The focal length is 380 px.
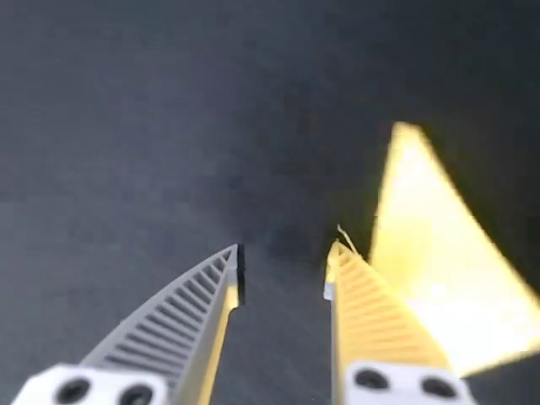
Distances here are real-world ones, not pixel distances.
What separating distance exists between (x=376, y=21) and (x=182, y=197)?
0.085 metres

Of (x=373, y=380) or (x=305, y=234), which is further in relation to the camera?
(x=305, y=234)

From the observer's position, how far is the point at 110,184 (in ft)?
0.491

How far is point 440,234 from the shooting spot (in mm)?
116

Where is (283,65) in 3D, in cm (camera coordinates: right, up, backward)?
(0.4, 4.2, -11.7)

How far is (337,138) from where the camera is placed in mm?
118

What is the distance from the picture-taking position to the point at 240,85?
0.123 meters

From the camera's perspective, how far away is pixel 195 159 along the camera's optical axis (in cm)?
13.5

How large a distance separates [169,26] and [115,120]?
0.040 metres

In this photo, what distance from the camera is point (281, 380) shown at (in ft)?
0.475

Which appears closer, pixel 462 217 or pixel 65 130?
pixel 462 217

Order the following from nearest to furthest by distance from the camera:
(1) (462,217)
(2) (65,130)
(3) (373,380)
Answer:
1. (3) (373,380)
2. (1) (462,217)
3. (2) (65,130)

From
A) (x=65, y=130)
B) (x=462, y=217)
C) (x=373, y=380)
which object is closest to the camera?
(x=373, y=380)

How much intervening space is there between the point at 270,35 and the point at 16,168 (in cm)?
12.4

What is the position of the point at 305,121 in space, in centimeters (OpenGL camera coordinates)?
(1.1, 2.6, -12.0)

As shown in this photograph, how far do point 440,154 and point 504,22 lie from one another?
0.037 metres

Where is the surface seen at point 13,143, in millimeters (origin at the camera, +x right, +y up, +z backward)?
(-107, 25, -160)

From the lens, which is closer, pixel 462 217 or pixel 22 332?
pixel 462 217

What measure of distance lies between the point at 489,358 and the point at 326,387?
55mm

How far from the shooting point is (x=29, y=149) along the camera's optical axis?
6.25 inches

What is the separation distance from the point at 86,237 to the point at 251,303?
76mm

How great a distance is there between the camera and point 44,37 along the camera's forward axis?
143mm

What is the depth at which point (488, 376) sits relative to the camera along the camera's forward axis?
12.1 centimetres
